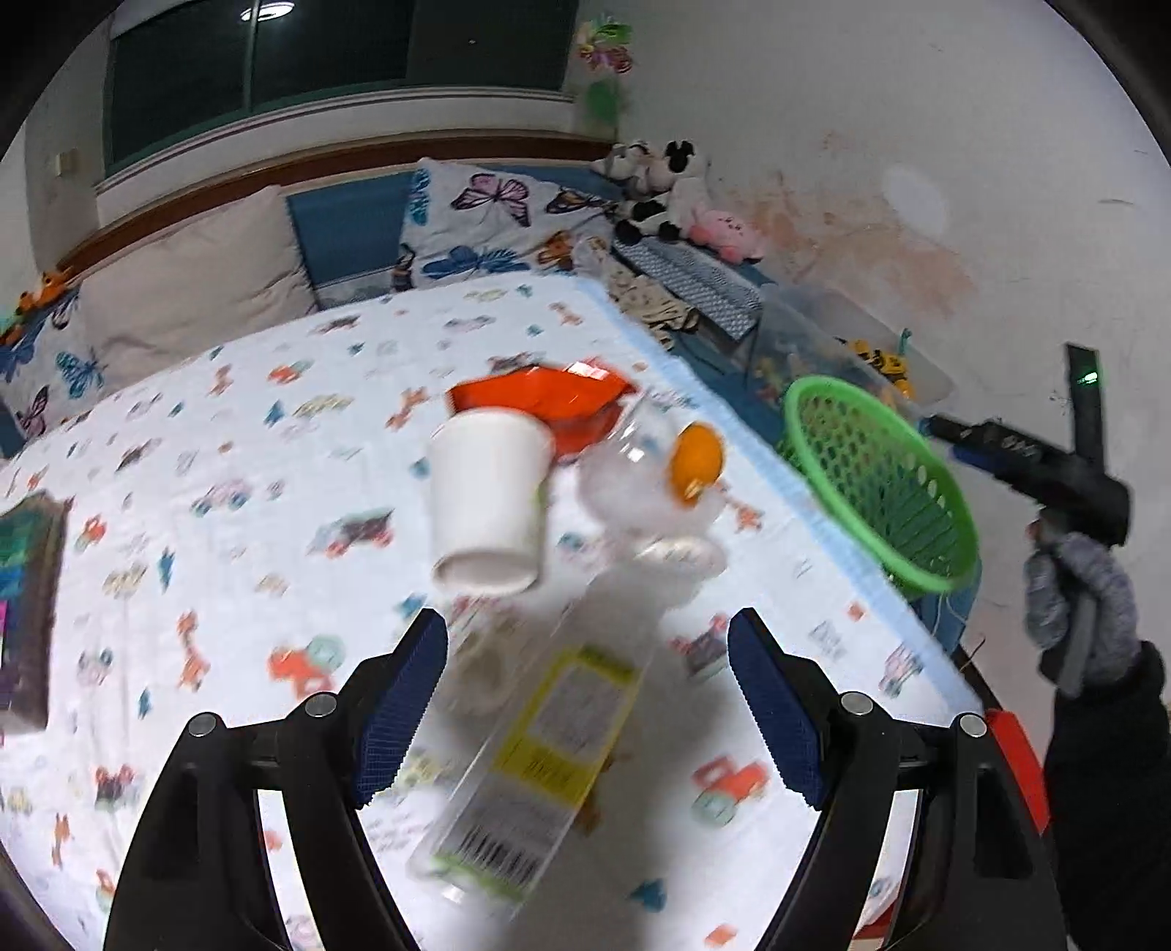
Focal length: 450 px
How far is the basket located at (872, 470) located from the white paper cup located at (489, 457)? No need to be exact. roughly 49 cm
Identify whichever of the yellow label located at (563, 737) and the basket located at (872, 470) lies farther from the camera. the basket
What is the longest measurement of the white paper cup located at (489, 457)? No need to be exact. roughly 10 cm
